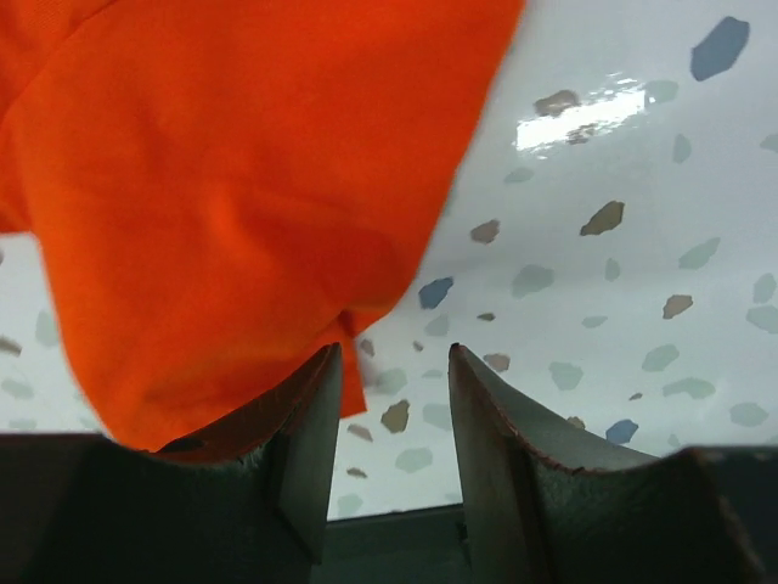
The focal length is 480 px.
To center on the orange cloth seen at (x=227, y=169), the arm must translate left.
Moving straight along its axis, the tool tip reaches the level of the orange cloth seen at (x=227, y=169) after 4.4 centimetres.
